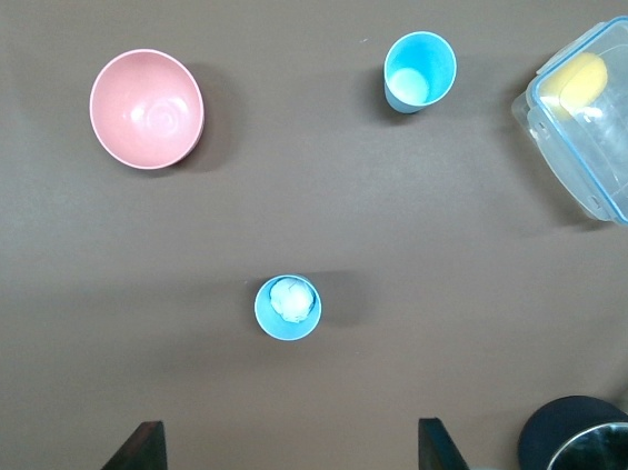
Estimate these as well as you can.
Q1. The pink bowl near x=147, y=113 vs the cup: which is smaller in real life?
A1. The cup

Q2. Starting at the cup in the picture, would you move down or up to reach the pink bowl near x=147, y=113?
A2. Up

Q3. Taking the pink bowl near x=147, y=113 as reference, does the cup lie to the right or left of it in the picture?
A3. Right

